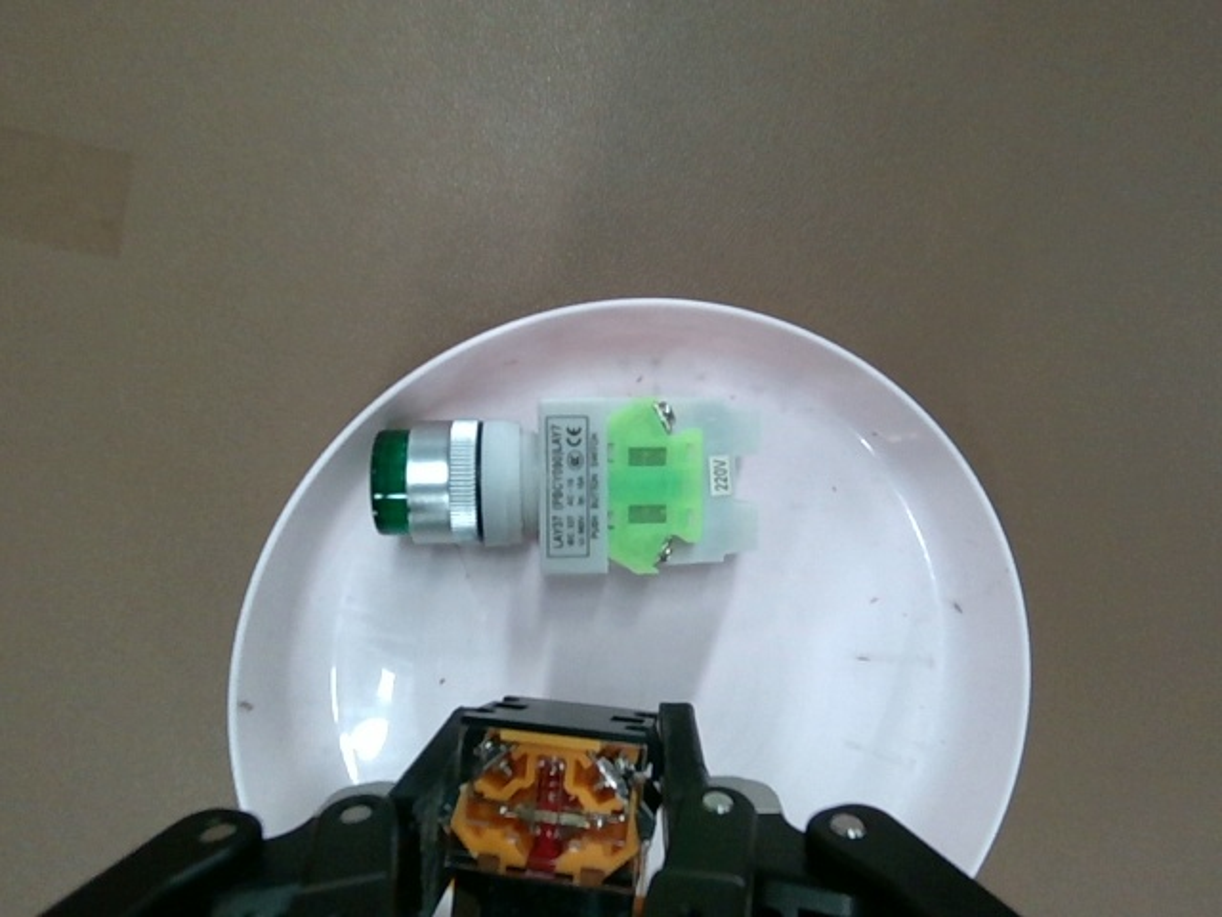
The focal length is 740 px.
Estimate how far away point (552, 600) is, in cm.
18.1
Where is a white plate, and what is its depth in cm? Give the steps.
Location: (846, 658)
Opposite edges: (262, 554), (1021, 597)
Span in the image = sqrt((1021 - 262)**2 + (597 - 554)**2) = 760 px
Physical span ~ 17.7 cm
Distance from the camera = focal length * physical span / span in the image = 740 * 17.7 / 760 = 17.2 cm
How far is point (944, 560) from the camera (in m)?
0.19
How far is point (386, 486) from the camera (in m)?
0.15
